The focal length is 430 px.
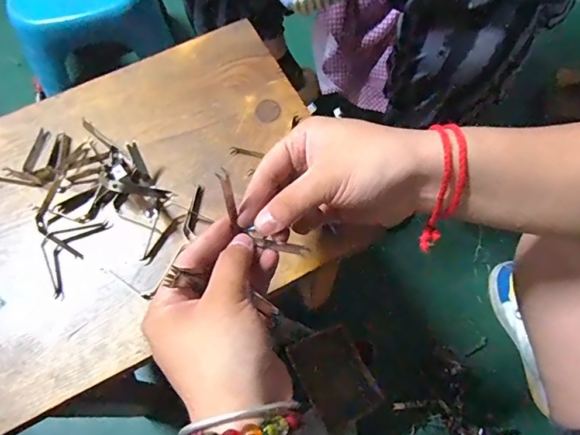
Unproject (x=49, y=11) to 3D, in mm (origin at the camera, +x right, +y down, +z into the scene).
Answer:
(-456, -390, 816)

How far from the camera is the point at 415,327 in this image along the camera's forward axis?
2.408 ft

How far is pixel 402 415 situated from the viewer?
2.216 ft

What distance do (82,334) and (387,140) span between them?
0.934ft

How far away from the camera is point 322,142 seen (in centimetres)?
28.4

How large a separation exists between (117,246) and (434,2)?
35.9 centimetres

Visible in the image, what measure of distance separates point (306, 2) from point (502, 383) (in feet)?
2.131

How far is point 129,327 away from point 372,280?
49.1cm

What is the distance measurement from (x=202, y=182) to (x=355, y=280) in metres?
0.422

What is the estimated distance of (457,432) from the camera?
66.8 centimetres

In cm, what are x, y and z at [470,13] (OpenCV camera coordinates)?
(16.4, -18.5, 39.1)

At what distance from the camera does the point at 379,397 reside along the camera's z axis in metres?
0.681

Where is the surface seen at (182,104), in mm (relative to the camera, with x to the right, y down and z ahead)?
(-111, -117, 444)

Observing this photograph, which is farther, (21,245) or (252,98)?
(252,98)

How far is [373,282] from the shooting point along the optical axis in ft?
2.469

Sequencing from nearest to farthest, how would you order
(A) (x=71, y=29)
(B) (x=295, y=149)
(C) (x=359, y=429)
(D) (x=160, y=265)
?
(B) (x=295, y=149) < (D) (x=160, y=265) < (C) (x=359, y=429) < (A) (x=71, y=29)

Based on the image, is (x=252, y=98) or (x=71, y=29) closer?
(x=252, y=98)

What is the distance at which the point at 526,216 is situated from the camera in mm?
287

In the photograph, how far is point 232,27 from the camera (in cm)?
48.9

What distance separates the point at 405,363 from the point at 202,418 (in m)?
0.561

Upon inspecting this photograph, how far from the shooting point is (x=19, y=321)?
35.4cm

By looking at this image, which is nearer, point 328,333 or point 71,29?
point 328,333

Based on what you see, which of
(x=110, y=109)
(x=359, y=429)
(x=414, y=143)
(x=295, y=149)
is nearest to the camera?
(x=414, y=143)
